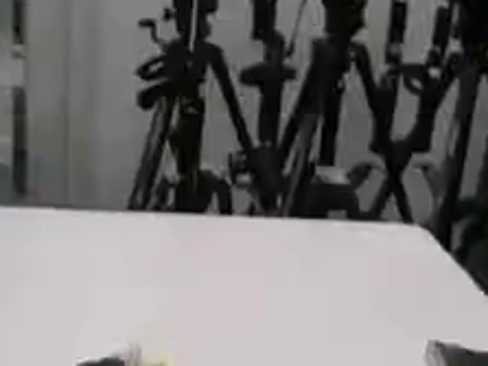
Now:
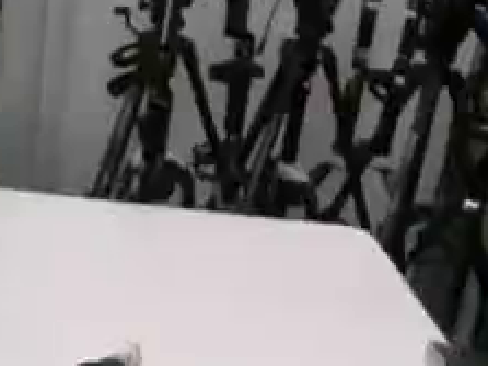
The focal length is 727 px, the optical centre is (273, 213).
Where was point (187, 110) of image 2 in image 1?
[219, 119]
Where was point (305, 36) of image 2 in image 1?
[335, 34]
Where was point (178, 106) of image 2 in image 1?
[210, 115]
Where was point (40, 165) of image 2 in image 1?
[74, 186]
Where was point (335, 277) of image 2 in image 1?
[395, 282]
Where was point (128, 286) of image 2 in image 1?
[174, 306]
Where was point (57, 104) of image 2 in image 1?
[86, 123]
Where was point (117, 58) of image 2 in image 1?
[144, 72]
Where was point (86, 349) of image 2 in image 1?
out of view
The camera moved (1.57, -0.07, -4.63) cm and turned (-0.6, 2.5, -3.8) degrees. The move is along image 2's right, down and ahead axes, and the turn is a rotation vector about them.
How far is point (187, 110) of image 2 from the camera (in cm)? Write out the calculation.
Match in image 1: (219, 119)
Lens distortion: small
With the camera's turn undone = (219, 119) rotated by (0.6, -2.5, 3.8) degrees = (194, 106)
Shift in x = 194 - 187 = 7 px, too small to triangulate
Depth by eye: about 168.8 cm
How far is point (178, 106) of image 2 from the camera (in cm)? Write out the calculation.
Match in image 1: (210, 115)
Lens distortion: small
With the camera's turn undone = (210, 115) rotated by (0.6, -2.5, 3.8) degrees = (185, 102)
Shift in x = 185 - 178 = 7 px, too small to triangulate
Depth by eye: about 168.2 cm
